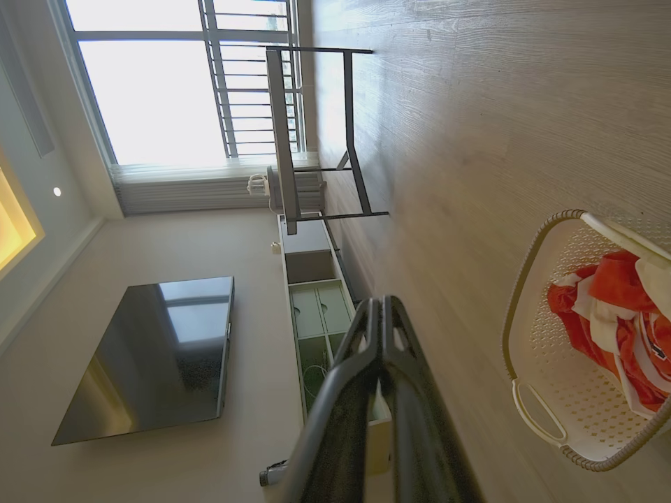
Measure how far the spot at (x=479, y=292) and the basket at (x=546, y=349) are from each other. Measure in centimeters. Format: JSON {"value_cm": 37}
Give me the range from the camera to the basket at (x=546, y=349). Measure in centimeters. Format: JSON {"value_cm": 50}
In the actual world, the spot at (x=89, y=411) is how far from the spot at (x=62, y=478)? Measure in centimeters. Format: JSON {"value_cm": 28}
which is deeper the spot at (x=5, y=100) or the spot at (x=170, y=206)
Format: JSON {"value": "spot at (x=170, y=206)"}
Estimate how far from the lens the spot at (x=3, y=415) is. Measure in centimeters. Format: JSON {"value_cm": 189}
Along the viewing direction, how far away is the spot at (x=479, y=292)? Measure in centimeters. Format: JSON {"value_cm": 87}
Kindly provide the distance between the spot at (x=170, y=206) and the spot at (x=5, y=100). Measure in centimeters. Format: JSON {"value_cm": 147}
